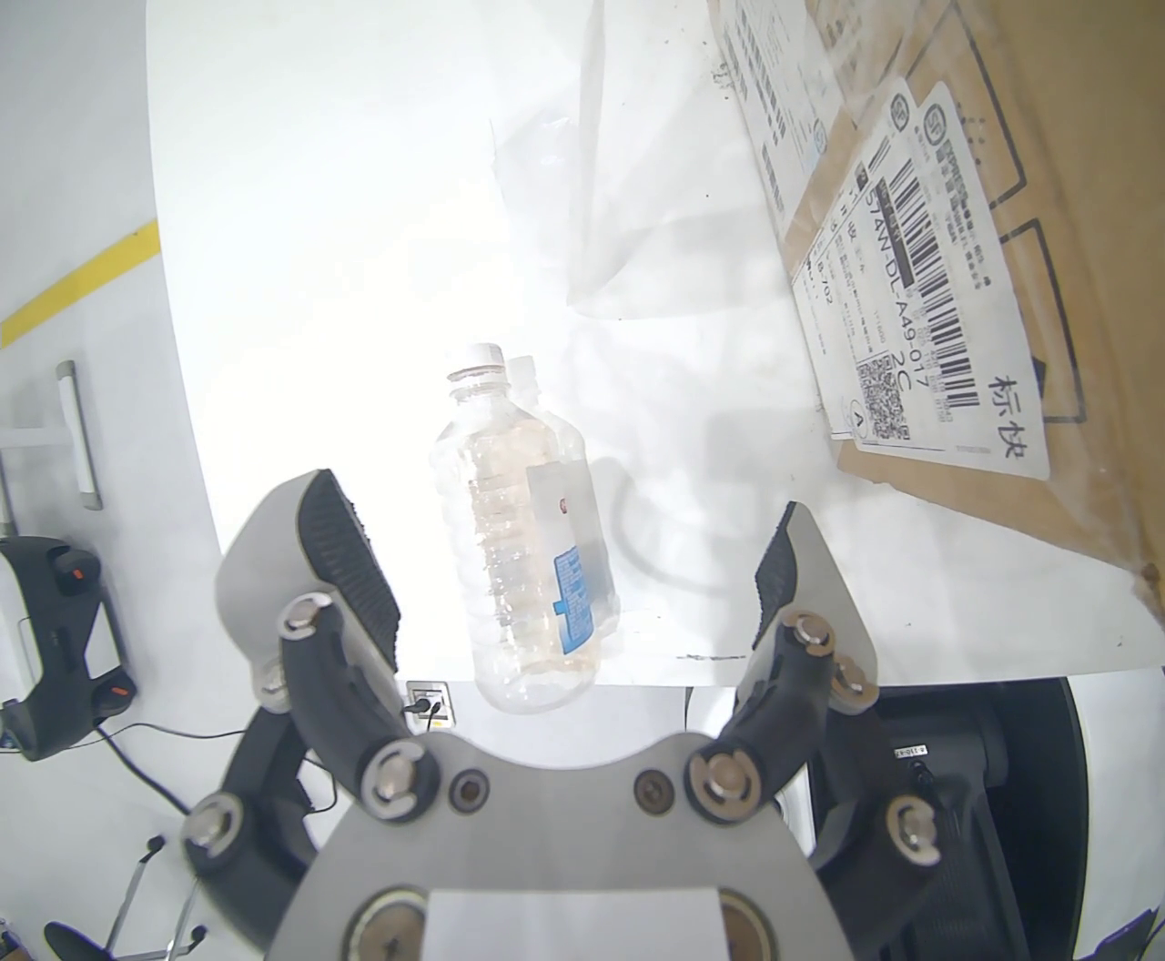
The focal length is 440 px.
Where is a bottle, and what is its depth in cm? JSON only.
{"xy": [499, 475], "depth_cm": 18.0}
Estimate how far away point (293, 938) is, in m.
0.045
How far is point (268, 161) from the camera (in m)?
0.288
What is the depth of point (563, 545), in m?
0.195
